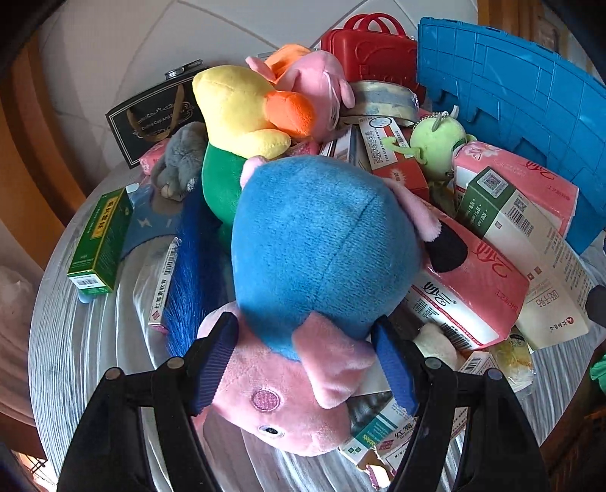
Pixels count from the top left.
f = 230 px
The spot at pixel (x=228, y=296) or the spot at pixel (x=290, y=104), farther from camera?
spot at pixel (x=228, y=296)
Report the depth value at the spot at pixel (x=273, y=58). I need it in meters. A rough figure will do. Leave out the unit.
0.23
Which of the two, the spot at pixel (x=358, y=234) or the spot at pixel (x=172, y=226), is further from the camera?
spot at pixel (x=172, y=226)
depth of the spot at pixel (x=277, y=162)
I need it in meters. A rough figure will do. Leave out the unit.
0.11
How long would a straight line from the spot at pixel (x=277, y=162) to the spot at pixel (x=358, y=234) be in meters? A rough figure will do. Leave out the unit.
0.05
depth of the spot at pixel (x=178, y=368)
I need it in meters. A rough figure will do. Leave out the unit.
0.07
